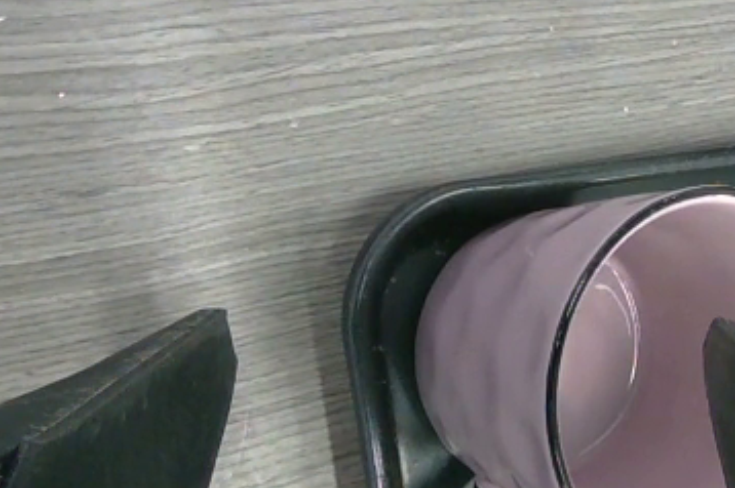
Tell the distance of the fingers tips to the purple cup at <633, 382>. 126 mm.
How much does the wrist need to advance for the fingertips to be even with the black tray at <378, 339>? 42 mm.
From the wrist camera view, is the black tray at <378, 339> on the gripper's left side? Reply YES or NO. YES.
